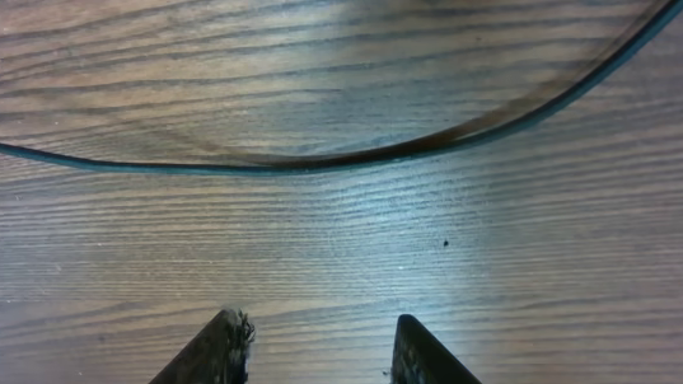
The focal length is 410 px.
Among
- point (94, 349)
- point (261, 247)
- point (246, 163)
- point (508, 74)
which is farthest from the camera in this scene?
point (94, 349)

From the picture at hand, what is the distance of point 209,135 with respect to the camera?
0.541 ft

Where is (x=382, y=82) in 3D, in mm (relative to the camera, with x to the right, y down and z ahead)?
(14, -38, 142)

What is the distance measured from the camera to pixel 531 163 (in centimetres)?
15.2

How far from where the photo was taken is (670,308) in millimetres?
183

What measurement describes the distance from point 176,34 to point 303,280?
0.414 ft

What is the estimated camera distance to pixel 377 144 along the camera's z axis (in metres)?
0.157

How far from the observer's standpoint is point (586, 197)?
0.157 m

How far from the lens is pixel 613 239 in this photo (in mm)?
167

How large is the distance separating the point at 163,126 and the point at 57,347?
23.0cm

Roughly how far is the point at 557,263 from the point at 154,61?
18.2 centimetres

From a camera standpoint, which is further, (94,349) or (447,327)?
(94,349)

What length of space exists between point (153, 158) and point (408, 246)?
0.118m

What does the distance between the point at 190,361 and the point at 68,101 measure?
0.481ft

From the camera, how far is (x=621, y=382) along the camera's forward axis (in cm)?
21.7

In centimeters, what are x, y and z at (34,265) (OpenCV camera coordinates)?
(-18.1, 4.3, 23.5)

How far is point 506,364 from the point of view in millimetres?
224

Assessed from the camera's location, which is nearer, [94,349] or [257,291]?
[257,291]

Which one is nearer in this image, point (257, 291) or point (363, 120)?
point (363, 120)

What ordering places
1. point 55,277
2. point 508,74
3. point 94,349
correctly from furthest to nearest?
point 94,349
point 55,277
point 508,74

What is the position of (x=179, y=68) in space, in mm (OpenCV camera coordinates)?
(-60, -46, 149)

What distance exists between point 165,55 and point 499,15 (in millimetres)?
114

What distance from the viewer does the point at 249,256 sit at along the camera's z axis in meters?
0.203
